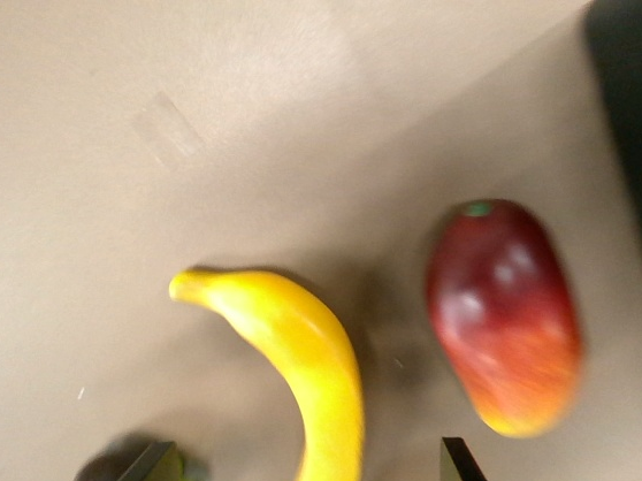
<question>Between saying the red-yellow mango is on the photo's right and saying it is on the photo's left, which is the mistake, the first or the second?</question>
<answer>The second.</answer>
<question>To avoid crossing, the arm entering from the image's right edge should take which object, the red-yellow mango or the banana?</question>
<answer>The red-yellow mango.</answer>
